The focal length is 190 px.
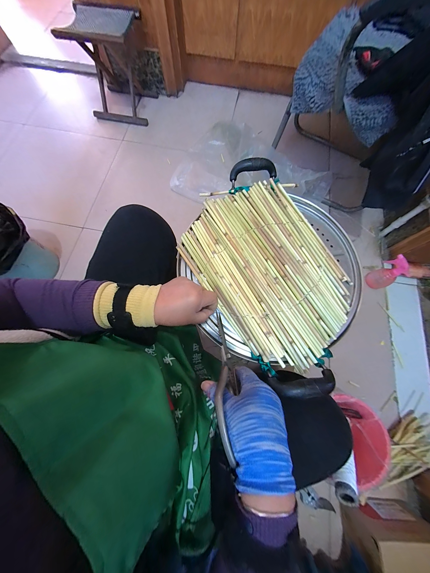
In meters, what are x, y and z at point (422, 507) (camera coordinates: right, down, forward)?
(0.664, 0.709, 0.598)

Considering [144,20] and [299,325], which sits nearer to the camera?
[299,325]

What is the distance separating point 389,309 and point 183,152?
4.258 feet

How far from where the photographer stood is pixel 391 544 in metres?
0.483

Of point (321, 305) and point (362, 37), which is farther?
point (362, 37)

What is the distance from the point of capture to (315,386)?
26.6cm

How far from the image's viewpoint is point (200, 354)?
498mm

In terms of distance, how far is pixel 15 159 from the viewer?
1096 millimetres

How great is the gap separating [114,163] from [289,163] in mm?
960

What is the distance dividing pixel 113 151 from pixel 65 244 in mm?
640

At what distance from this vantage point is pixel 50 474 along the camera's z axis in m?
0.145

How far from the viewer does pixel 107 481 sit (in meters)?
0.153

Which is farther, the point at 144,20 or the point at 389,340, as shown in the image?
the point at 144,20

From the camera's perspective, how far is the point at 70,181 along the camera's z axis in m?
1.065

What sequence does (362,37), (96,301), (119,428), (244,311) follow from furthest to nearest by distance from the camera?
1. (362,37)
2. (244,311)
3. (96,301)
4. (119,428)

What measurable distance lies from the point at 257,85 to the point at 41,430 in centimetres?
184.2

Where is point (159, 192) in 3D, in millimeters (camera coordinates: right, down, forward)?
(-294, -502, 998)

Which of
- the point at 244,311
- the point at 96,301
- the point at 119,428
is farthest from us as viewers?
the point at 244,311

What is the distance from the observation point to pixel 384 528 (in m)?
0.516

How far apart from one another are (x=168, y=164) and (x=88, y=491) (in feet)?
4.143

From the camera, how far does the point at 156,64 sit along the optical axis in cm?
110.2

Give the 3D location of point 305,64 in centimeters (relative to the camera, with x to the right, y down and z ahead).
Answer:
(29.9, -73.3, 61.4)

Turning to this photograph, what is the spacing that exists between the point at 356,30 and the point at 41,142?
155.8 centimetres
